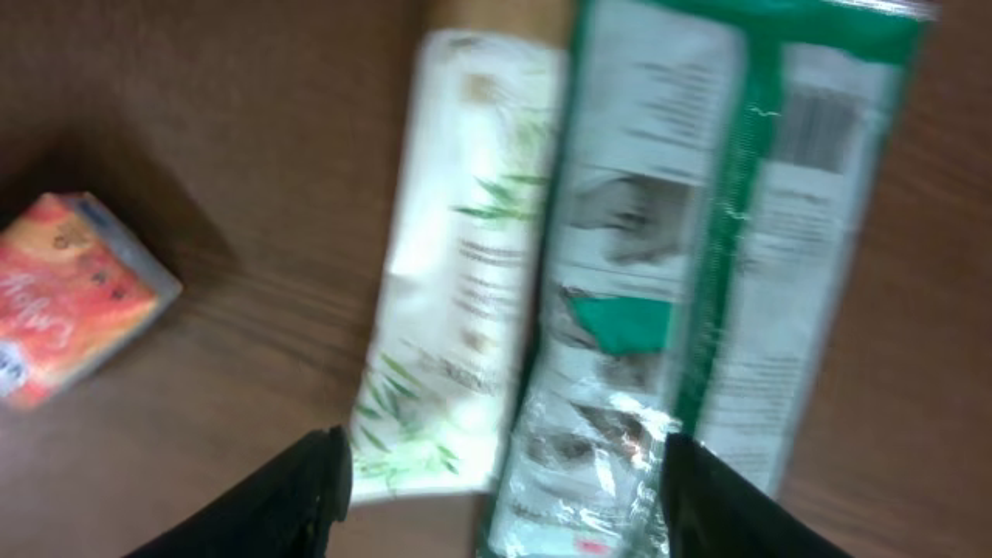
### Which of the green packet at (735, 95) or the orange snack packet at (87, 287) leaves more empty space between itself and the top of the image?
the orange snack packet

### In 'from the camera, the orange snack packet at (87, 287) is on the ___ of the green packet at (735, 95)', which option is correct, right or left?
left

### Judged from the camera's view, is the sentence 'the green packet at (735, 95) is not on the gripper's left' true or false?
true

